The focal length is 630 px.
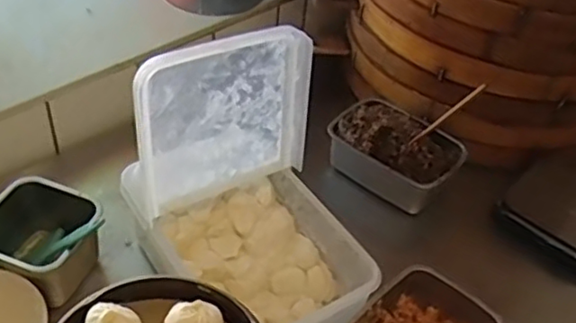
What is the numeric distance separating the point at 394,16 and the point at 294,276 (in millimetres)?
434

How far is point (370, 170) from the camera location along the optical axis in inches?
35.71

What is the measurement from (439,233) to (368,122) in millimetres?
194

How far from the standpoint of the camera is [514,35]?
854 mm

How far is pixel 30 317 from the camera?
710 mm

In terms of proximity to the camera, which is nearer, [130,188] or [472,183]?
[130,188]

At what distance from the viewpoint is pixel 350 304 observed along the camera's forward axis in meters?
0.680

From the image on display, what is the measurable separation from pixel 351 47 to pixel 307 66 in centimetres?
37.9

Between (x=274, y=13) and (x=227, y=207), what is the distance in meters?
0.445

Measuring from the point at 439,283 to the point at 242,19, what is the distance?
601mm

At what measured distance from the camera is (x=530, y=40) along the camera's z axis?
85.1 cm

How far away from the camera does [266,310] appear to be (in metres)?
0.734

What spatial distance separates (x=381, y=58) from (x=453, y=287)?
1.383ft

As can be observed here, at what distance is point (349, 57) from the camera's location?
1087 mm

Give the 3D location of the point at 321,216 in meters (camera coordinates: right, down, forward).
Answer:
(0.041, 0.067, 0.772)

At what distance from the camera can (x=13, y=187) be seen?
2.410 feet

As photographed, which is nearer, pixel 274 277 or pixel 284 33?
pixel 284 33

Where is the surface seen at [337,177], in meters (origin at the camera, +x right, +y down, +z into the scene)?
(0.077, 0.025, 0.971)

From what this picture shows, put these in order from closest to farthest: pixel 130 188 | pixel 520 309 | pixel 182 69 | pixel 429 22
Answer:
pixel 182 69 → pixel 130 188 → pixel 520 309 → pixel 429 22

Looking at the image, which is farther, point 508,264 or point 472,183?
point 472,183

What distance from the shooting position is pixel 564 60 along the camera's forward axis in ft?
2.827

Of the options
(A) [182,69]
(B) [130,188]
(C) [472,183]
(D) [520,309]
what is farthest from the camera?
(C) [472,183]

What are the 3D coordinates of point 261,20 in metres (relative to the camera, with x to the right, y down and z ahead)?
(-0.046, -0.247, 1.113)
